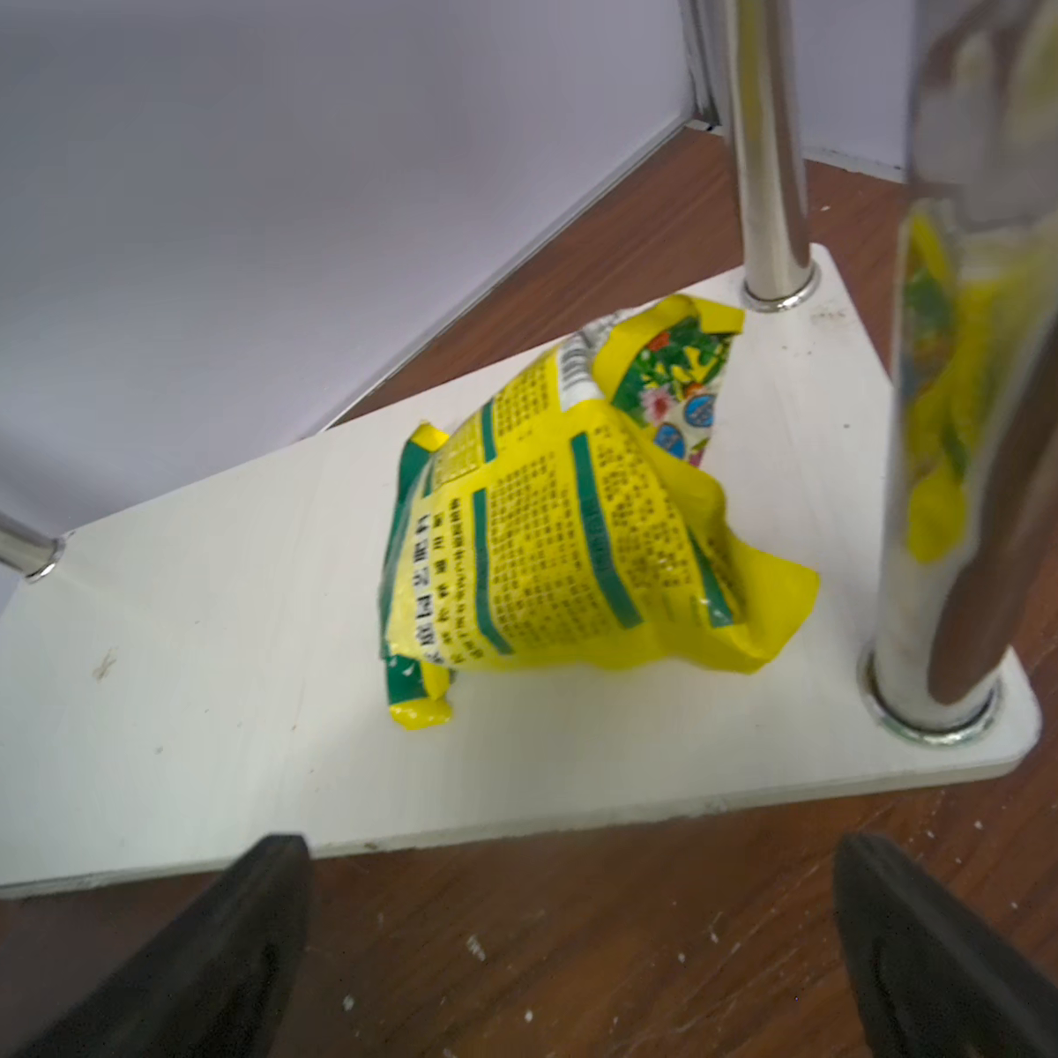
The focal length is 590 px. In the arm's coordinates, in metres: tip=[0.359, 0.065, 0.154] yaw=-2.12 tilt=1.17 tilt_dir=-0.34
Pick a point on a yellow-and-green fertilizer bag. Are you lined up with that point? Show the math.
Yellow-and-green fertilizer bag: pixel (562, 548)
Spot straight below the gripper: (736, 951)
Gap right in the image ≈ -0.005 m
Gap up in the image ≈ 0.070 m
Image right, in the arm's axes = (cos(yaw), sin(yaw)) = (cos(-2.12), sin(-2.12)) = (-0.522, -0.853)
Image up, in the arm's axes = (-sin(yaw), cos(yaw)) = (0.853, -0.522)
Move = gap right × image right + gap up × image up = -0.005 × (-0.522, -0.853) + 0.070 × (0.853, -0.522) = (0.062, -0.032) m
Goal = tip + move = (0.359, 0.065) + (0.062, -0.032) = (0.421, 0.033) m
Distance to move = √(0.062² + (-0.032)²) = 0.070 m
Lined up (within 0.02 m)? 0.070 ≥ 0.02, so no
